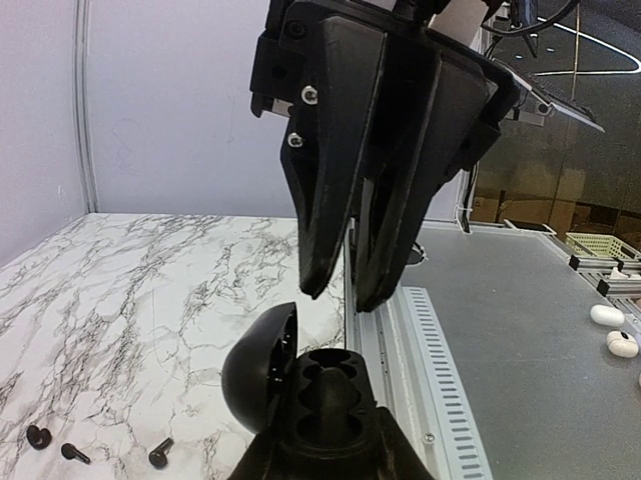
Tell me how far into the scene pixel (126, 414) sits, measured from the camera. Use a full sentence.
The range from the camera to pixel (126, 414) is 10.3 in.
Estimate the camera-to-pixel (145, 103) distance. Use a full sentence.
The z-distance from the camera to pixel (145, 103) is 28.4 in.
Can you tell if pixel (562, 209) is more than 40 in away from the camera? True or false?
true
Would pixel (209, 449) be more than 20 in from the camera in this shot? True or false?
false
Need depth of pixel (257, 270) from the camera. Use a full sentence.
Pixel (257, 270) appears at a camera distance of 21.4 in.
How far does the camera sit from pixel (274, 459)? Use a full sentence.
Along the camera's viewing axis, pixel (274, 459) is 2.4 in out.
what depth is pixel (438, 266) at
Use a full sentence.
Relative to the camera, pixel (438, 266) sits at a depth of 23.1 in.
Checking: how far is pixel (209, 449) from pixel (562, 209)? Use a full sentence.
The distance from pixel (209, 449) to pixel (562, 209) is 123.0 in.
